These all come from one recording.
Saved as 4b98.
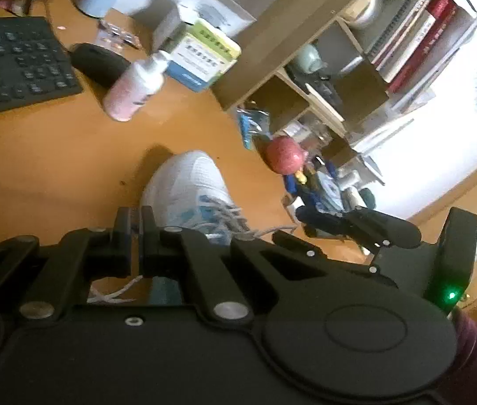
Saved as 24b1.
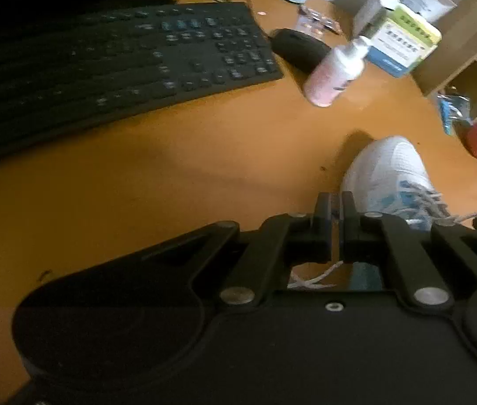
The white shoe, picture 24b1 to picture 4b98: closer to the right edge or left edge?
Left edge
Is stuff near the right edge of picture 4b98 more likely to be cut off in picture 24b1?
Yes
